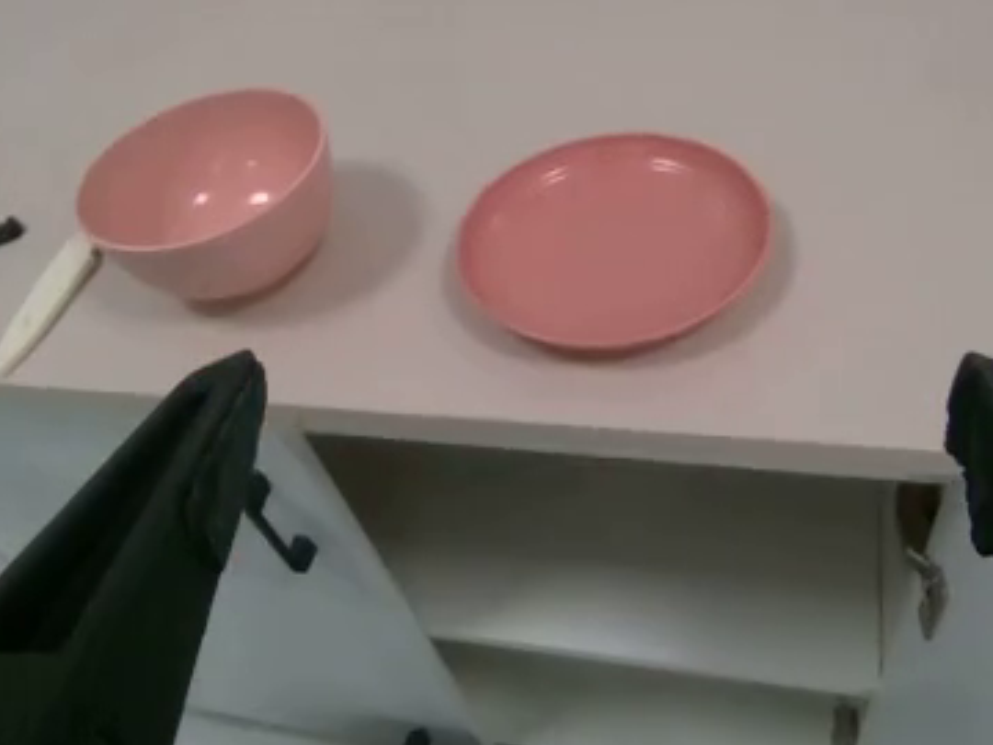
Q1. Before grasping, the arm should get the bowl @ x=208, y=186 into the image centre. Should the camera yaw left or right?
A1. Left.

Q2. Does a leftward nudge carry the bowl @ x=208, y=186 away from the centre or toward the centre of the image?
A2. Away from the centre.

